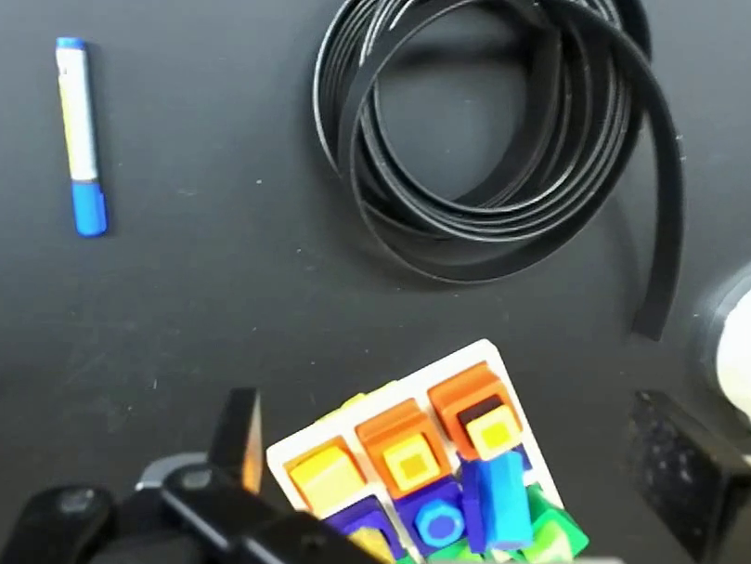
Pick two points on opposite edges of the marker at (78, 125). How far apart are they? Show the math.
Physical span ≈ 12.8 cm
Edge pixels: (68, 37), (92, 235)
Span in the image = √((92 - 68)² + (235 - 37)²) = 199 px
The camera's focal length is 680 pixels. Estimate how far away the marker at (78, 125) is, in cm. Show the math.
Distance = focal length · physical span / span in the image = 680 · 12.8 / 199 = 43.7 cm
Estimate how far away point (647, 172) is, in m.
0.54
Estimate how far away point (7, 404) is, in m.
0.53
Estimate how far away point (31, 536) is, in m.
0.10
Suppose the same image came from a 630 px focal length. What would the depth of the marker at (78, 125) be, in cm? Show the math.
Distance = focal length · physical span / span in the image = 630 · 12.8 / 199 = 40.5 cm
